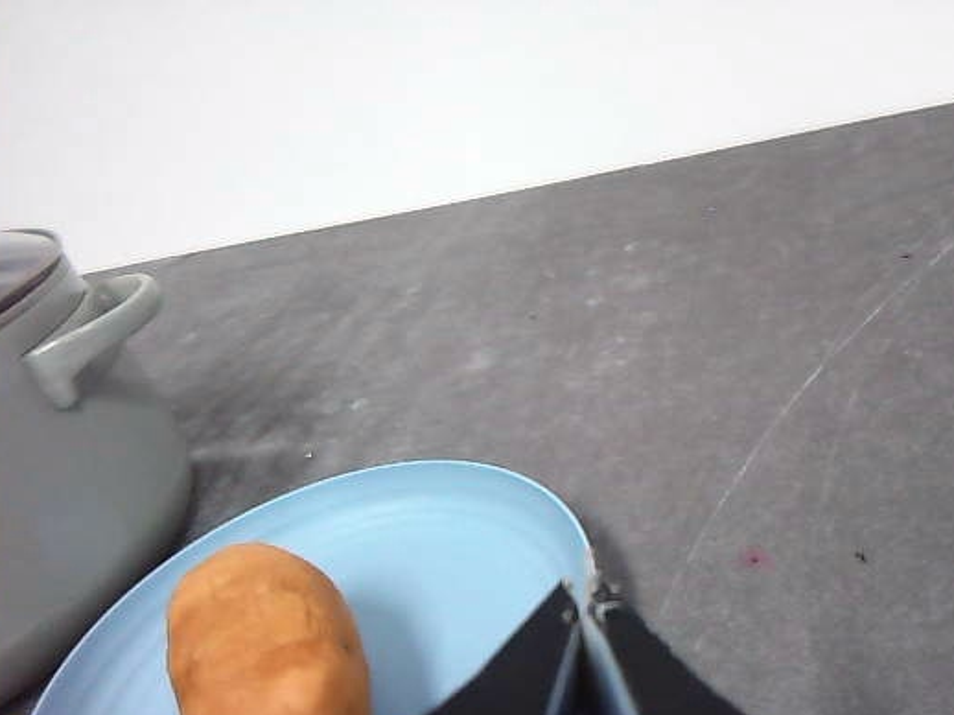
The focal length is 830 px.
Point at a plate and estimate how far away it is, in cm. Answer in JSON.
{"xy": [444, 551], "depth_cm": 34.1}
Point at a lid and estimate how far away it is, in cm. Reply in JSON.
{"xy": [10, 249], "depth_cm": 39.8}
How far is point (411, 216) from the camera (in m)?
0.788
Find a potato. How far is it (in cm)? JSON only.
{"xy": [267, 671], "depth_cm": 23.8}
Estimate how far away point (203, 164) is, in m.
0.819
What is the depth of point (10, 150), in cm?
83.6
